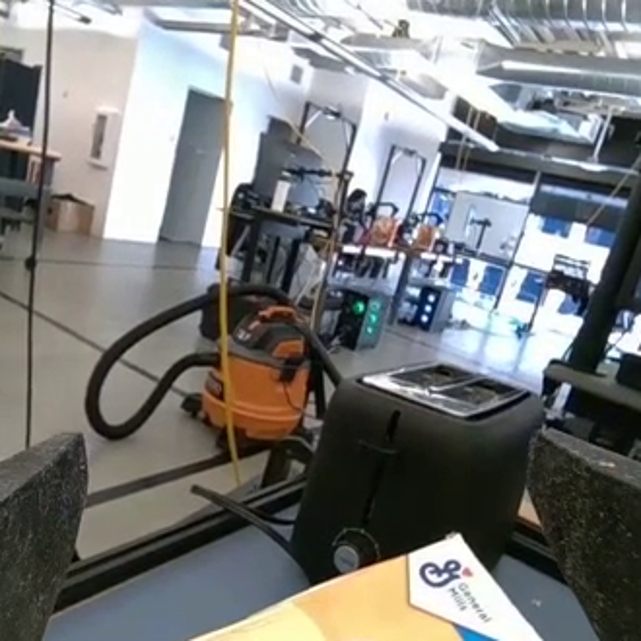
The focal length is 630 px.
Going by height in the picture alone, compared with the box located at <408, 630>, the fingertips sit higher.
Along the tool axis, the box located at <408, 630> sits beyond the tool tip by 9.9 centimeters.
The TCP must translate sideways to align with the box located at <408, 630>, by 5.1 centimeters to the right.
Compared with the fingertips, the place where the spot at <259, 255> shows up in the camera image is higher.
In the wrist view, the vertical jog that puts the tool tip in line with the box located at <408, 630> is 13.1 centimeters down.
